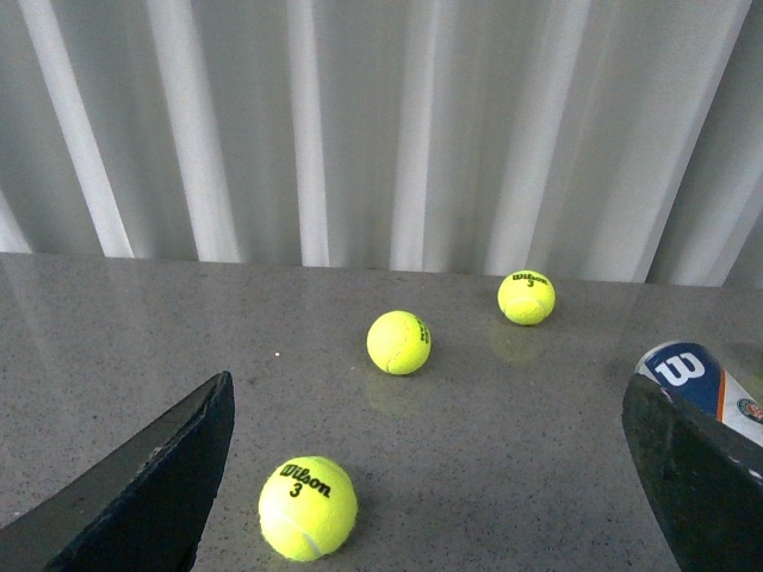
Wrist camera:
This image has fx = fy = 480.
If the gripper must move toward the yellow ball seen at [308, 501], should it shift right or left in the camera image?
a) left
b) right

a

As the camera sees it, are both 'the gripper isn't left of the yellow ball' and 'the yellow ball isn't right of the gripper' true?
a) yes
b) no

a

